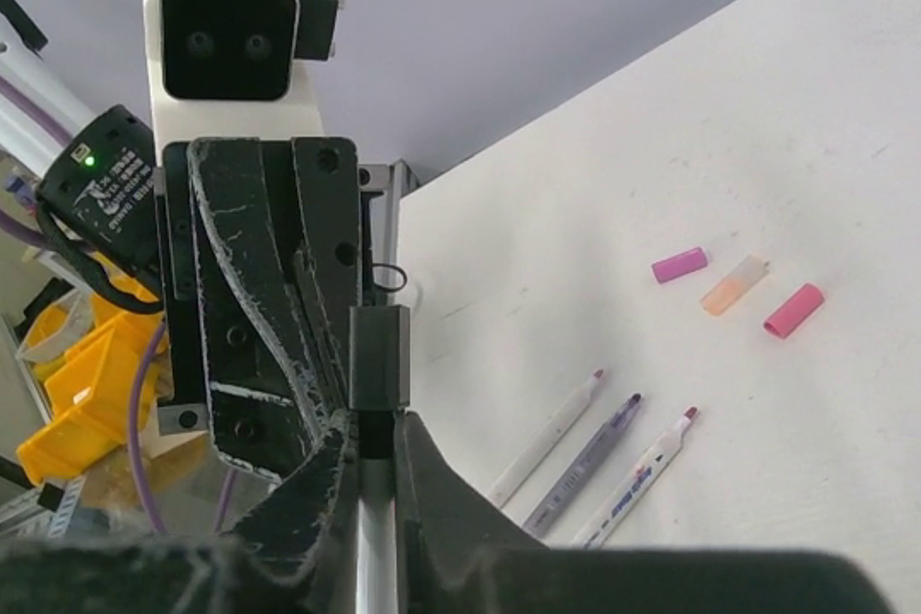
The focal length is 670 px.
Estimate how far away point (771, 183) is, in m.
0.41
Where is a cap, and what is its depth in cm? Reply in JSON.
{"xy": [805, 300], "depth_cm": 34.7}
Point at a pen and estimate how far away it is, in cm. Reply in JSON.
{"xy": [585, 462], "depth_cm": 36.9}
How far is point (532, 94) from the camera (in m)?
0.70
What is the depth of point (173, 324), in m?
0.22
